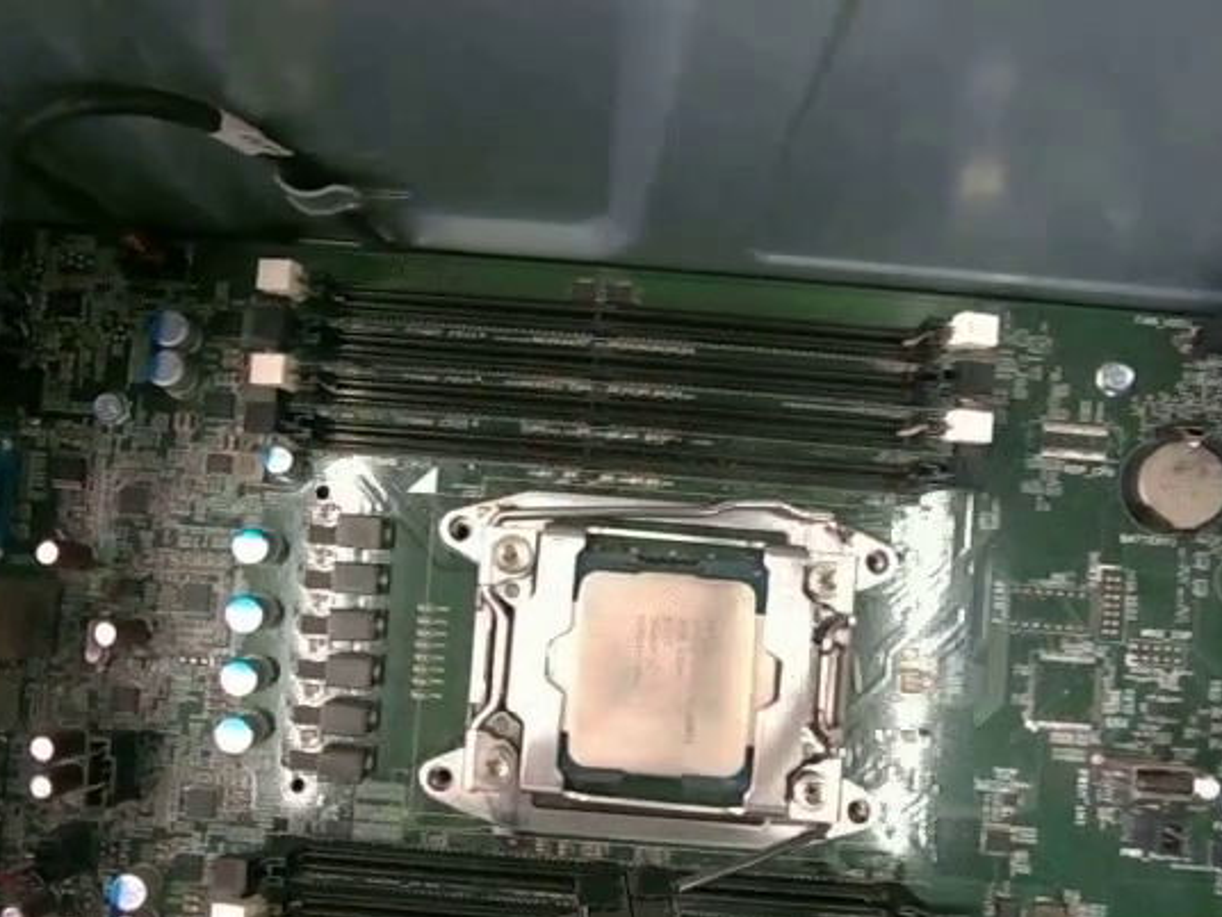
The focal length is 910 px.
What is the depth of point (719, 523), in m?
0.203
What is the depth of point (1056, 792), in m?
0.203
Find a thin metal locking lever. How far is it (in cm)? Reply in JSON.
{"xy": [767, 851], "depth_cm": 20.0}
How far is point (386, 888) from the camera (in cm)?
20.0
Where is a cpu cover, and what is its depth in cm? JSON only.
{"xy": [828, 687], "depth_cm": 19.8}
